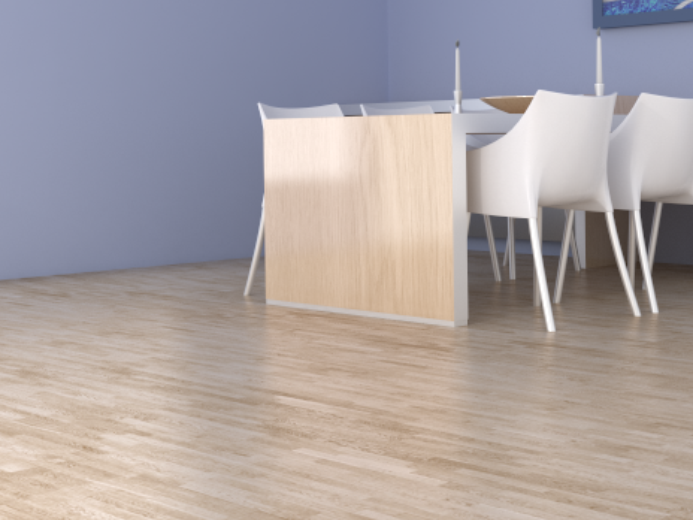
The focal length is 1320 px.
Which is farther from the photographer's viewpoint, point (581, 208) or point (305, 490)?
point (581, 208)

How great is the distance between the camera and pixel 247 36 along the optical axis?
7.20 meters

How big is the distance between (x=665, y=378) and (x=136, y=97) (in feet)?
13.1

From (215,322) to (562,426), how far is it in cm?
203

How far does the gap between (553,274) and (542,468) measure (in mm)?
3643

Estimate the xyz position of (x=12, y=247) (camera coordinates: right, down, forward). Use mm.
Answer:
(-1571, -66, 6355)

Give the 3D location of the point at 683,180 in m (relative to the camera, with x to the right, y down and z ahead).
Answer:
(1.28, -0.30, 4.95)

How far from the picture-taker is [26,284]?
6093 millimetres

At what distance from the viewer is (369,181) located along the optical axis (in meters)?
4.72

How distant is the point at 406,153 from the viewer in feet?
15.0

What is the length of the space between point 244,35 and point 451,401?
434 centimetres

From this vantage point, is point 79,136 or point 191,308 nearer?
point 191,308

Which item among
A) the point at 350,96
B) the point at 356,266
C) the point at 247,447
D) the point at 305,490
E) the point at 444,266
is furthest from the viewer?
the point at 350,96

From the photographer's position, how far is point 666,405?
10.2 ft

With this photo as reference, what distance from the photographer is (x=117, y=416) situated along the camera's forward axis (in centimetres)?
314

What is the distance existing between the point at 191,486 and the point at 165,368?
1.31 meters

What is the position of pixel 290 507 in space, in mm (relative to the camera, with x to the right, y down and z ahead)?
(-95, 422, 2333)

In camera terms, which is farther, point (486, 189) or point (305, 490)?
point (486, 189)

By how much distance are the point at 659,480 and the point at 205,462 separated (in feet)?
2.88

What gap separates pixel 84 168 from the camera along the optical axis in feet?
21.6

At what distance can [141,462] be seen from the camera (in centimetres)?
268

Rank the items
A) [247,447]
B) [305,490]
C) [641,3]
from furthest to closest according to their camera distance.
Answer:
[641,3]
[247,447]
[305,490]

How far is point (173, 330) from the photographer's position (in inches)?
178
